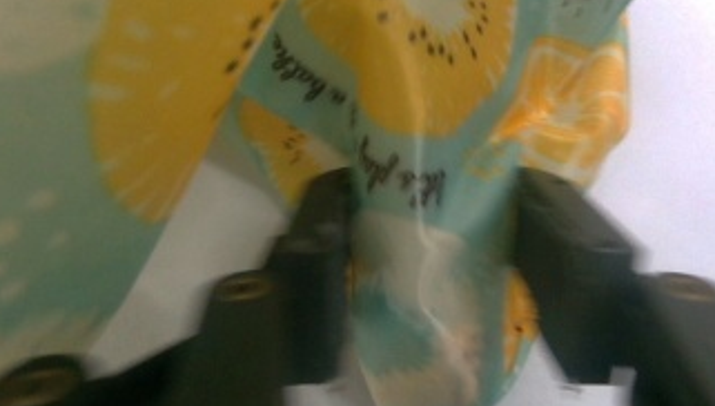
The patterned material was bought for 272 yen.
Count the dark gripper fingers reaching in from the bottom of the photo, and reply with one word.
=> Two
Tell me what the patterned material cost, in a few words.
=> 272 yen
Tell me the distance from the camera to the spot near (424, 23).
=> 73 mm.
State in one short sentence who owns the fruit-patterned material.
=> The photo can't tell me who owns it.
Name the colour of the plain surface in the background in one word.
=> White
